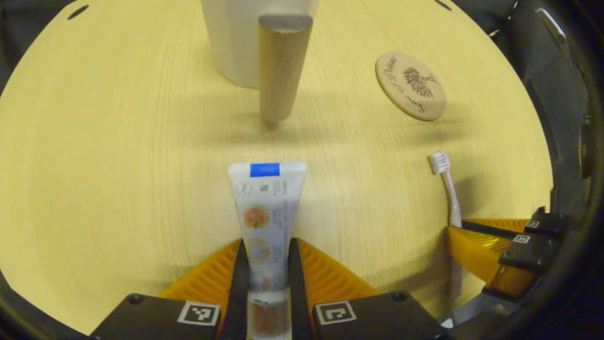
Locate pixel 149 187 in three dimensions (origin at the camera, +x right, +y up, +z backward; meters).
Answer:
(-0.113, -0.017, -0.139)

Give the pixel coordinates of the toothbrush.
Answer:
(454, 211)

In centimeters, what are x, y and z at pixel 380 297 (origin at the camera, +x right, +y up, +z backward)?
(3.5, -5.9, -7.3)

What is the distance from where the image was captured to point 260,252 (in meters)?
0.128

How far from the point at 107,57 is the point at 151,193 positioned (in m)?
0.193

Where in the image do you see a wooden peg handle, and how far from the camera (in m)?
(278, 70), 0.097 m

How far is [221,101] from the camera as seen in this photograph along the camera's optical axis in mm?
164

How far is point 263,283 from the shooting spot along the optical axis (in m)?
0.122

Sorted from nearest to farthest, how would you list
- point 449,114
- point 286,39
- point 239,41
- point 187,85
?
point 286,39, point 239,41, point 187,85, point 449,114

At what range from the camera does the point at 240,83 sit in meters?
0.164

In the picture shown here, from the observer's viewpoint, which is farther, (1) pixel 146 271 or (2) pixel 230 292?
(1) pixel 146 271

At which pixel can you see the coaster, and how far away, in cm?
(412, 85), 20.2 cm

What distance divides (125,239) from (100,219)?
31 mm

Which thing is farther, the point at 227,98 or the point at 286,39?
the point at 227,98

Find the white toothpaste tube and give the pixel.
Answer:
[265,207]

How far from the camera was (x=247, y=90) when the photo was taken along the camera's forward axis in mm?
170

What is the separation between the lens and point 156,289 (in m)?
0.123

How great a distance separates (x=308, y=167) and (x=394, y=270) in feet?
0.417

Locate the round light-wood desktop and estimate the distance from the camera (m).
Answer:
(100, 127), 0.136 m

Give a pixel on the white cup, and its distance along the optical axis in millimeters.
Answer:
(247, 15), 94 millimeters

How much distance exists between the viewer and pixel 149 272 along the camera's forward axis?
0.412ft

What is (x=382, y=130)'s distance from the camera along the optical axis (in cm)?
18.5

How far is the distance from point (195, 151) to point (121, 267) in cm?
13.0
